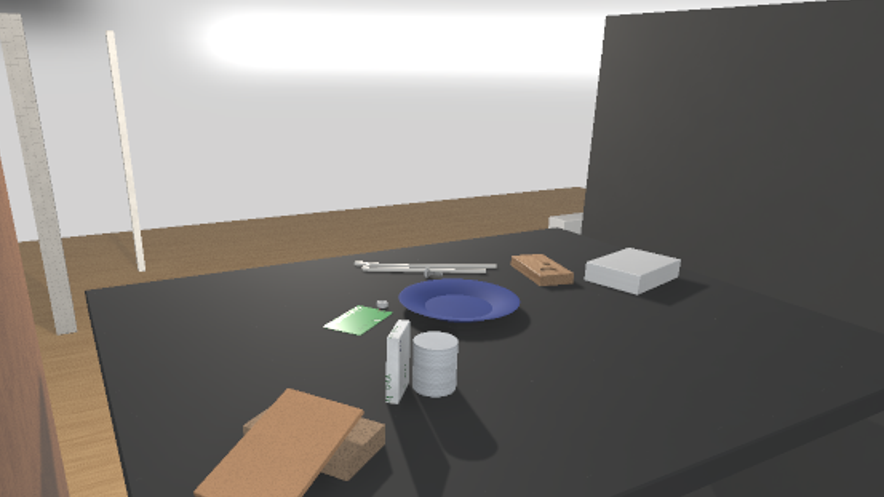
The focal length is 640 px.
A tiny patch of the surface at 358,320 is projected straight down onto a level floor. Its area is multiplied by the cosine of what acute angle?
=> 0 degrees
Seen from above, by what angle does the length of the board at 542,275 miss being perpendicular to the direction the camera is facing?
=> 72 degrees
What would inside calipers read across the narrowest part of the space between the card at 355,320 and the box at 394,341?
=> 5.0 in
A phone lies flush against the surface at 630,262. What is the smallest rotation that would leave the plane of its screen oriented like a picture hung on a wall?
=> 90 degrees
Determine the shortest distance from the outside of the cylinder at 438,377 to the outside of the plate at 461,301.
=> 4.8 in
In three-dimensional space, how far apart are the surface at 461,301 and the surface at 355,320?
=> 6.1 in
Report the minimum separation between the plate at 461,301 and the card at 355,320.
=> 0.7 in
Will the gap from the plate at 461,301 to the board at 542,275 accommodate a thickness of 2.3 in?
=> yes
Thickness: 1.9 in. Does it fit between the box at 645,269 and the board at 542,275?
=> no
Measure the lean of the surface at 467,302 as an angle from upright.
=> 89 degrees
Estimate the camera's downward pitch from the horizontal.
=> 16 degrees
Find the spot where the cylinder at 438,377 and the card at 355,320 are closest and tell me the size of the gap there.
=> 5.1 in
